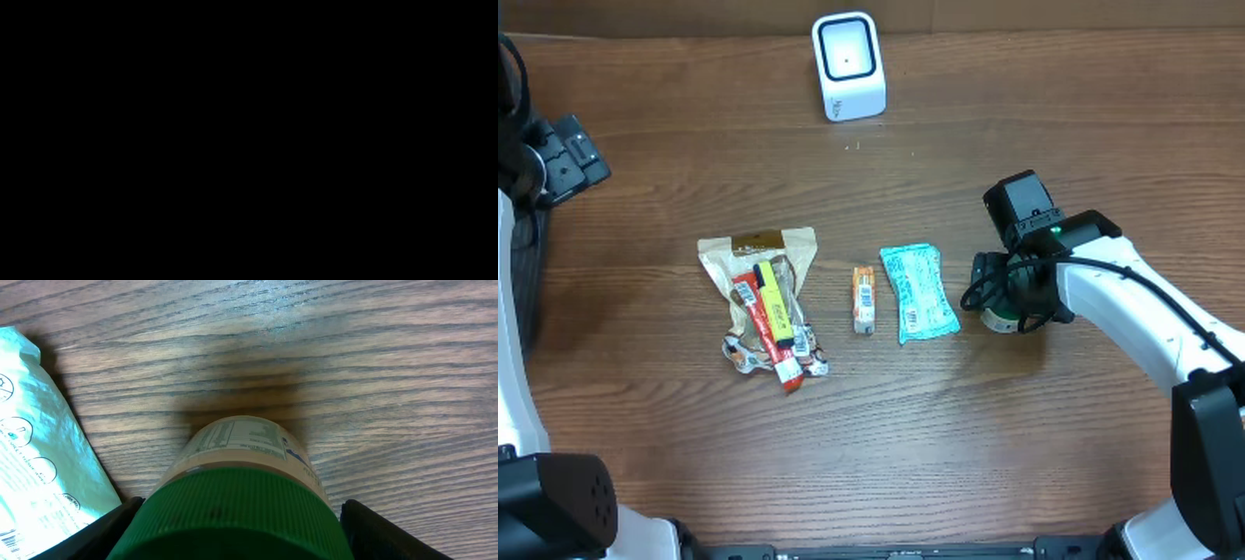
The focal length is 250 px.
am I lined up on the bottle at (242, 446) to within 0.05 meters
yep
